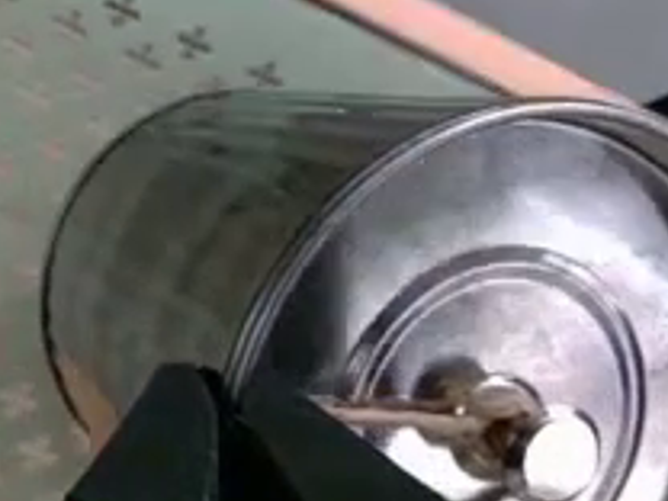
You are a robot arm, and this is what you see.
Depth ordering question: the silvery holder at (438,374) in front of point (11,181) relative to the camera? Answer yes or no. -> Yes
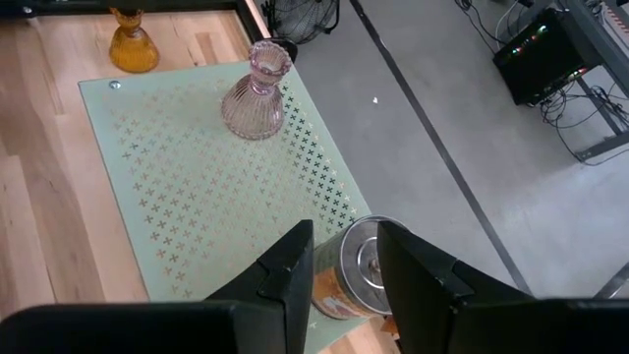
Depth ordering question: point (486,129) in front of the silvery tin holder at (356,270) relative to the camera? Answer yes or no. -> No
